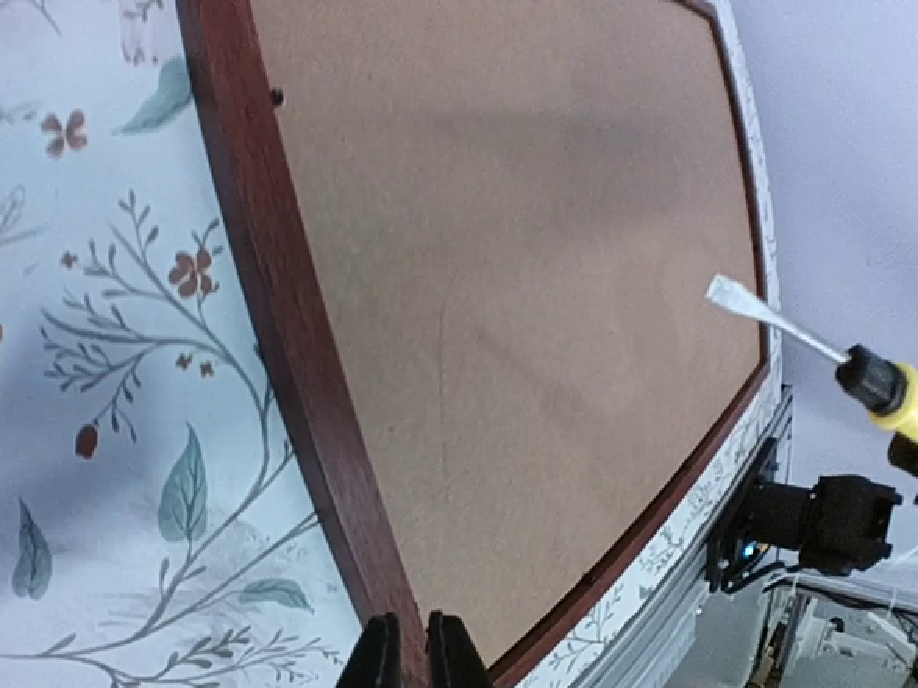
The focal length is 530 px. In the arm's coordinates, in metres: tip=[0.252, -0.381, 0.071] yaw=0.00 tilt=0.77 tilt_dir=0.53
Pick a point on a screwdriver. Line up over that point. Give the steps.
Screwdriver: at (875, 389)
Going straight down, the gripper lands at: (266, 532)
Error right in the image ~ 0.094 m
Error up in the image ~ 0.045 m
Image right, in the arm's axes = (cos(yaw), sin(yaw)) = (cos(0.00), sin(0.00)) = (1.000, 0.000)
Image up, in the arm's axes = (-sin(yaw), cos(yaw)) = (0.000, 1.000)
Move = error right * image right + error up * image up = 0.094 * (1.000, 0.000) + 0.045 * (0.000, 1.000) = (0.094, 0.045) m
Goal = tip + move = (0.252, -0.381) + (0.094, 0.045) = (0.346, -0.336) m
Length of the move = sqrt(0.094**2 + 0.045**2) = 0.104 m
Lined up before moving (within 0.02 m)? 0.104 >= 0.02, so no
